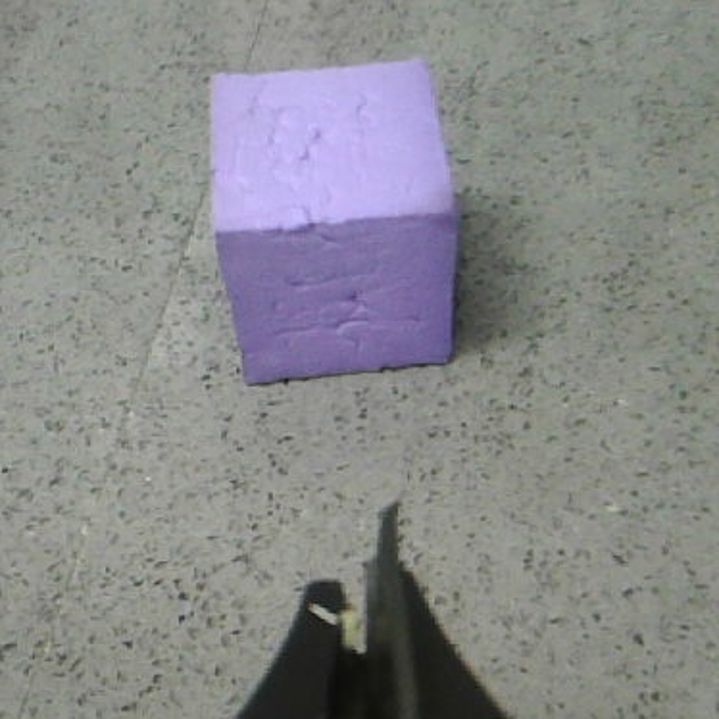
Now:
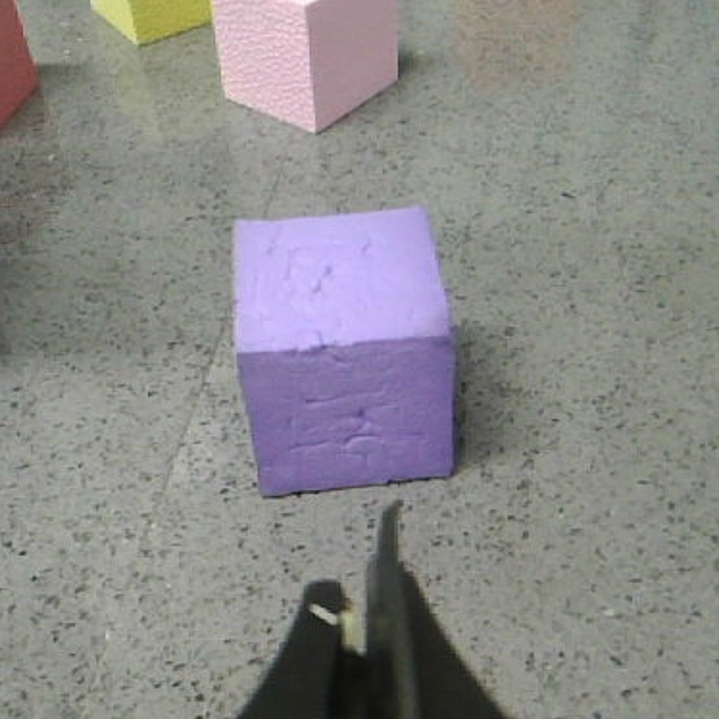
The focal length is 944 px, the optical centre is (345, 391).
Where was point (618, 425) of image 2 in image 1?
[629, 306]
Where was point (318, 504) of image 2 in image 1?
[306, 392]
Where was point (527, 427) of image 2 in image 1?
[532, 308]
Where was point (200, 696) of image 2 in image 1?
[183, 595]
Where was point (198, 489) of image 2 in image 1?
[178, 374]
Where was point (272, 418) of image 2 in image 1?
[255, 301]
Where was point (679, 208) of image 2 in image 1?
[706, 58]
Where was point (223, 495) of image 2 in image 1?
[205, 381]
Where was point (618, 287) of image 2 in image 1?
[635, 149]
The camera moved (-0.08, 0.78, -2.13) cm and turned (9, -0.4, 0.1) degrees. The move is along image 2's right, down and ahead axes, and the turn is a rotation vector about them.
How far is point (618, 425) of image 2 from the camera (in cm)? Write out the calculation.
Same point in image 1: (629, 306)
Lens distortion: small
Corrected for the turn = (629, 306) rotated by (-9, 0.4, -0.1) degrees = (636, 454)
Parallax in y = 454 - 425 = 29 px
Pixels from centre = 454 - 391 = 63 px
Depth = (focal length · move down - pixels from centre · move ahead) / parallax = (944 · 0.78 - 63 · (-2.13)) / 29 = (736.32 - (-134.19)) / 29 = 870.51 / 29 = 30.0 cm
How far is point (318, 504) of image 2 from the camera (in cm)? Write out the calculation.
Same point in image 1: (306, 392)
Lens distortion: small
Corrected for the turn = (306, 392) rotated by (-9, 0.4, -0.1) degrees = (312, 542)
Parallax in y = 542 - 504 = 38 px
Pixels from centre = 542 - 391 = 151 px
Depth = (focal length · move down - pixels from centre · move ahead) / parallax = (944 · 0.78 - 151 · (-2.13)) / 38 = (736.32 - (-321.63)) / 38 = 1057.95 / 38 = 27.8 cm
